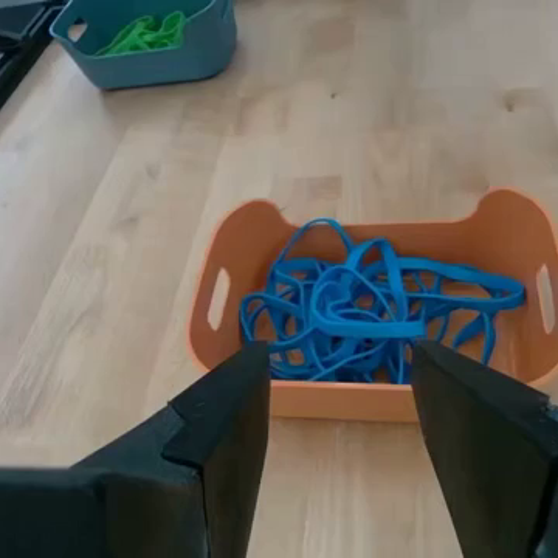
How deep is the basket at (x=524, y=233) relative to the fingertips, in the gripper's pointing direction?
The basket at (x=524, y=233) is 12.4 cm ahead.
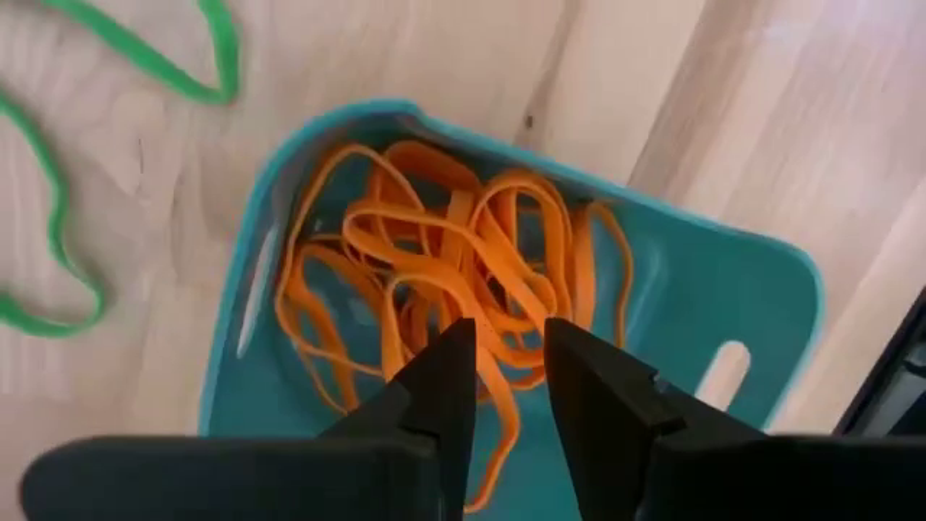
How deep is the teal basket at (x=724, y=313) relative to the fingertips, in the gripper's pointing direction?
The teal basket at (x=724, y=313) is 6.2 cm ahead.
